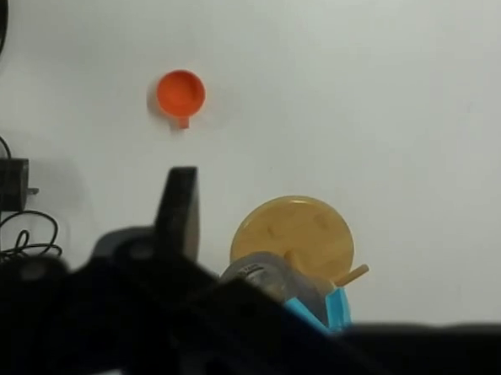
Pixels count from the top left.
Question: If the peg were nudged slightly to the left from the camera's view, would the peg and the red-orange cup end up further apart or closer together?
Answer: closer together

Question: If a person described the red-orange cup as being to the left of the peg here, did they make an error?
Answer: no

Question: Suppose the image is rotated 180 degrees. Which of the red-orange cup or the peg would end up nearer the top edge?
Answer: the peg

